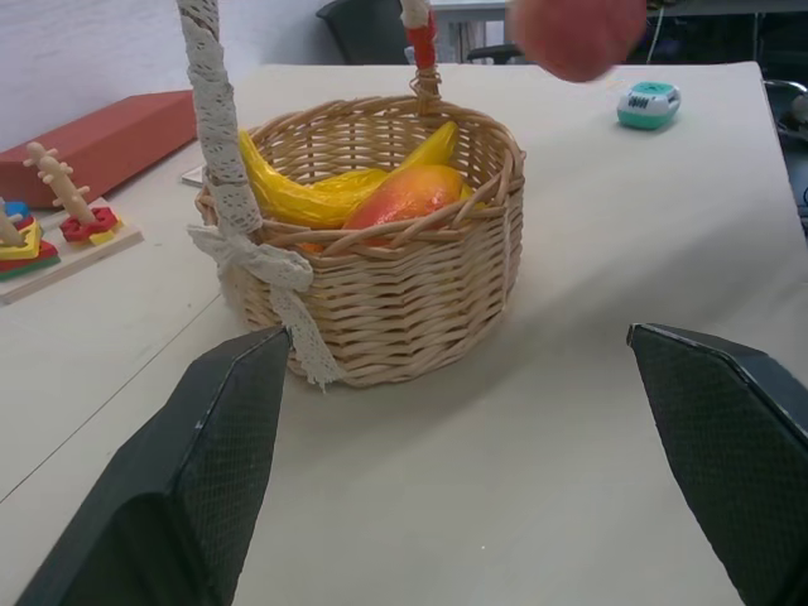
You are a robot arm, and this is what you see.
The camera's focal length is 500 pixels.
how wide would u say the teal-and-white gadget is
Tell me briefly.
60 millimetres or so.
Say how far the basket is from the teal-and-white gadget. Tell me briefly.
approx 410 millimetres
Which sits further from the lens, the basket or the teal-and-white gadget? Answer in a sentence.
The teal-and-white gadget is the farther one.
